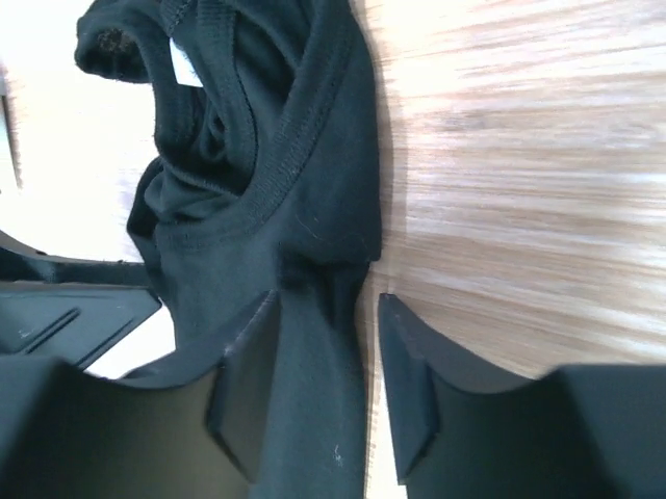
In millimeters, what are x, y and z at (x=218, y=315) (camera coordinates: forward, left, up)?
(196, 56, -32)

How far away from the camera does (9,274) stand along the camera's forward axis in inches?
8.85

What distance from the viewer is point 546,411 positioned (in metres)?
0.036

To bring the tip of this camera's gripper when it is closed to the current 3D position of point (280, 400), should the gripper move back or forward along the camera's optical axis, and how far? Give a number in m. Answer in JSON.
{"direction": "forward", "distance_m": 0.035}

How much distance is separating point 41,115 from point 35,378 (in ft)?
1.328

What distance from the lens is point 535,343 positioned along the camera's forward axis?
11.9cm

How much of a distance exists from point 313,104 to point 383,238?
0.051 meters

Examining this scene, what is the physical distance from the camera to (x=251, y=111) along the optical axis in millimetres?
148

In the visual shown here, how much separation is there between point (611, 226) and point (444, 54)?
0.065 metres

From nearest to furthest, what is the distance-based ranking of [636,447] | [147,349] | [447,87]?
[636,447] → [447,87] → [147,349]

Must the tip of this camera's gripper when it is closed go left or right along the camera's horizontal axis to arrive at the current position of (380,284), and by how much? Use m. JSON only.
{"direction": "right", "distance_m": 0.020}

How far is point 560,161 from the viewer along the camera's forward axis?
0.105m

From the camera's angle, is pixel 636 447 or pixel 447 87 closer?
pixel 636 447

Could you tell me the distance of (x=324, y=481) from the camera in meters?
0.183

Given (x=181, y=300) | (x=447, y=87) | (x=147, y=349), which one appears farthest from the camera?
(x=147, y=349)

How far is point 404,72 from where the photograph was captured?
127 mm

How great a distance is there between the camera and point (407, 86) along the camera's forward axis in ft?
0.419

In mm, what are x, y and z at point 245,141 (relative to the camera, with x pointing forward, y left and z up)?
(152, 33, 40)

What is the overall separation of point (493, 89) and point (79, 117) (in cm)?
29.7

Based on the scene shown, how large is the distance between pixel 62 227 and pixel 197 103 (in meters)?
0.282

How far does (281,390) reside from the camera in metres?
0.182

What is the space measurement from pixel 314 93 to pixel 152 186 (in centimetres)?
10.4

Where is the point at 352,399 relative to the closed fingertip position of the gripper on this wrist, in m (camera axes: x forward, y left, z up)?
(0.013, -0.010, -0.042)

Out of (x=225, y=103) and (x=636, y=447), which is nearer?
(x=636, y=447)

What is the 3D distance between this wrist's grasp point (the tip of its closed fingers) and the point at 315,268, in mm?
12

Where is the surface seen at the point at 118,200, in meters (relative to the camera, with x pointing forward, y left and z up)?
(0.280, 0.150, 0.034)

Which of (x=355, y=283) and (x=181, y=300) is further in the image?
(x=181, y=300)
